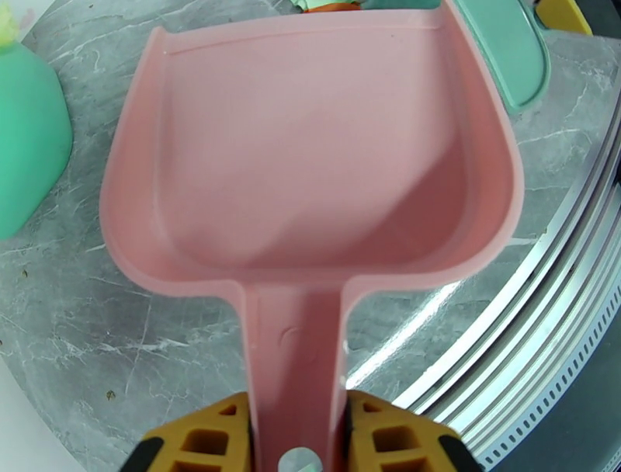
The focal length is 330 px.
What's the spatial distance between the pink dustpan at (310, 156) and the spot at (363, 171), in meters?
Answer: 0.020 meters
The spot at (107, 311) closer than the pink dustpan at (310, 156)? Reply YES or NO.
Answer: NO
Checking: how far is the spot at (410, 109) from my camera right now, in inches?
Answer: 4.6 inches
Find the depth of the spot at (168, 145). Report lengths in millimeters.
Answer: 124 millimeters
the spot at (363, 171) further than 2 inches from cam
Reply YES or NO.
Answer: YES
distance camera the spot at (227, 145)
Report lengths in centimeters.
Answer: 12.2 centimeters
